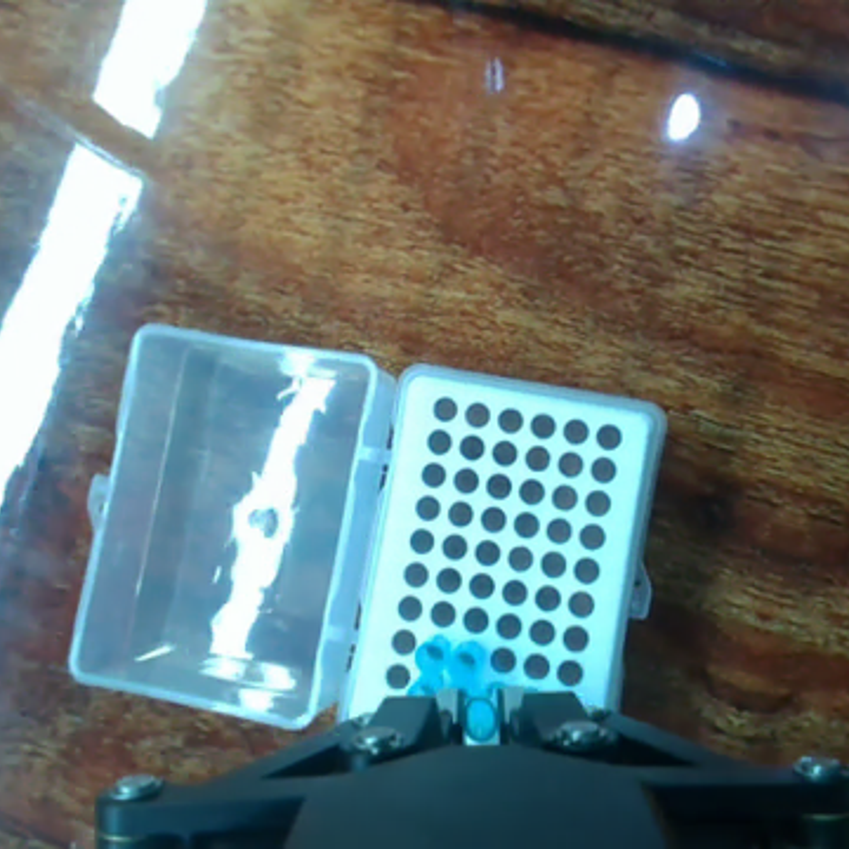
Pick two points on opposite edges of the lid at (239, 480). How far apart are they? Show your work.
Physical size: about 13.4 cm
Opposite edges: (197, 705), (266, 344)
Size in pixels = sqrt((266 - 197)^2 + (705 - 344)^2) = 368 px
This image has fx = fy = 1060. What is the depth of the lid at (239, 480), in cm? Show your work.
Depth = focal length * physical size / size in pixels = 1060 * 13.4 / 368 = 38.6 cm
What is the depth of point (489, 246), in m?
0.397
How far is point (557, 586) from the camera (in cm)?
33.1
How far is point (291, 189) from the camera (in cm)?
40.1
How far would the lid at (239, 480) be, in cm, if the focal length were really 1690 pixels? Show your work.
Depth = focal length * physical size / size in pixels = 1690 * 13.4 / 368 = 61.5 cm
